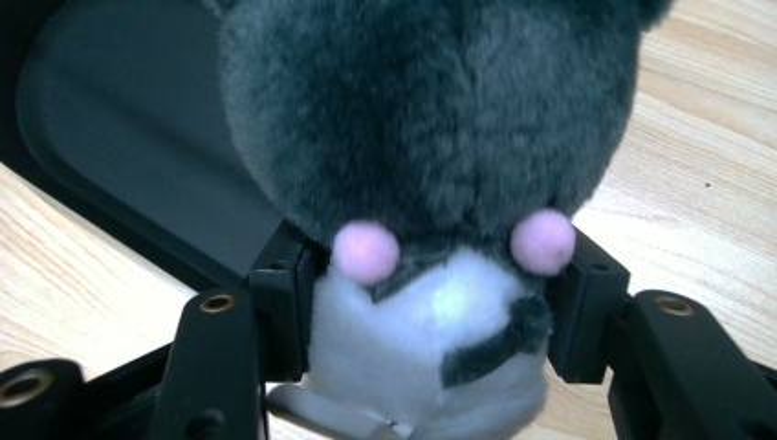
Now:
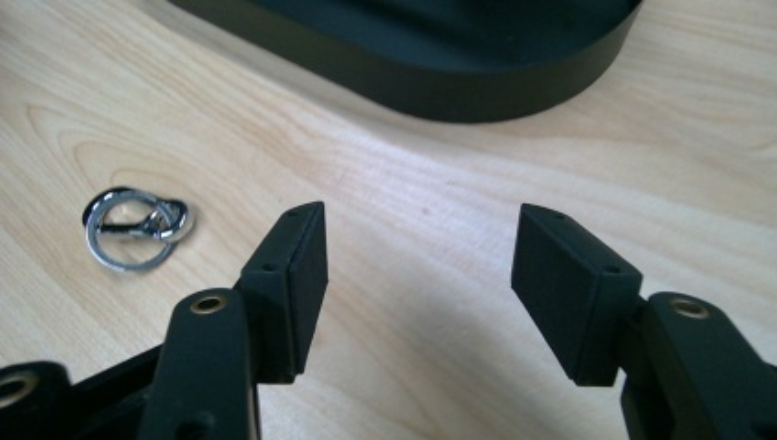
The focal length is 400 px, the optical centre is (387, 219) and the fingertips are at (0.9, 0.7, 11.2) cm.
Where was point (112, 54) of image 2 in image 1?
[8, 243]
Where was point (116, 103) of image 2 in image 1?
[22, 305]
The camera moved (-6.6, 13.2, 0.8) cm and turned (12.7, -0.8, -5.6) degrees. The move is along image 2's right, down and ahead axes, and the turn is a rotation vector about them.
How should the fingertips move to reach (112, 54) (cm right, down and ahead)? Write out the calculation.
Match in image 1: (8, 243)
Lens distortion: small
Without the rotation = (8, 243) rotated by (-12.7, 0.8, 5.6) degrees = (3, 295)
Shift in y = 295 − 54 = 241 px
Pixels from centre = 295 − 219 = 76 px
Depth = (focal length × move down − pixels from centre × move ahead) ÷ shift = (400 × 13.2 − 76 × 0.8) ÷ 241 = (5280 − 60.8) ÷ 241 = 5219.2 ÷ 241 = 21.7 cm
Right of the camera ≈ -15.1 cm
Down from the camera ≈ -9.1 cm
Offset = (right, down, depth) − fingertips = (-15.1, -9.1, 21.7) − (0.9, 0.7, 11.2) = (-16.0, -9.8, 10.5) cm
Between the fingers? no
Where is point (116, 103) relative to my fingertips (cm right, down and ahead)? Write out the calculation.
Match in image 1: (22, 305)
Lens distortion: small
Without the rotation = (22, 305) rotated by (-12.7, 0.8, 5.6) degrees = (-3, 363)
Shift in y = 363 − 103 = 260 px
Pixels from centre = 363 − 219 = 144 px
Depth = (focal length × move down − pixels from centre × move ahead) ÷ shift = (400 × 13.2 − 144 × 0.8) ÷ 260 = (5280 − 115.2) ÷ 260 = 5164.8 ÷ 260 = 19.9 cm
Right of the camera ≈ -13.7 cm
Down from the camera ≈ -5.8 cm
Offset = (right, down, depth) − fingertips = (-13.7, -5.8, 19.9) − (0.9, 0.7, 11.2) = (-14.6, -6.5, 8.7) cm
Between the fingers? no
